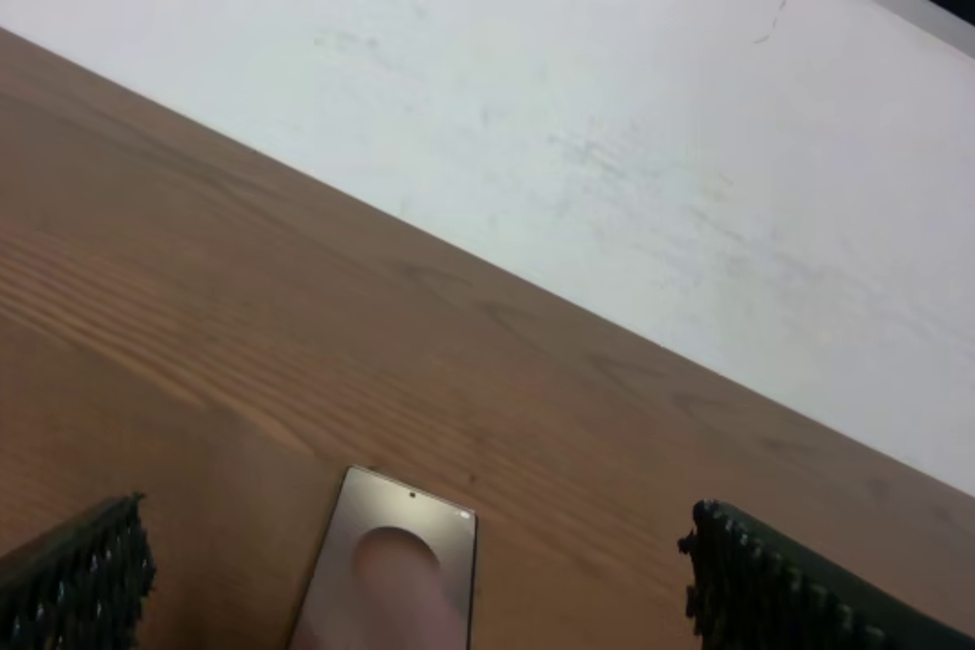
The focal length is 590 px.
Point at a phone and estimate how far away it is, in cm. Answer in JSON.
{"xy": [387, 602], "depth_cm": 26.7}
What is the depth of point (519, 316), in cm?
55.8
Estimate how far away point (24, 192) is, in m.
0.386
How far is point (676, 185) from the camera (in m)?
0.564
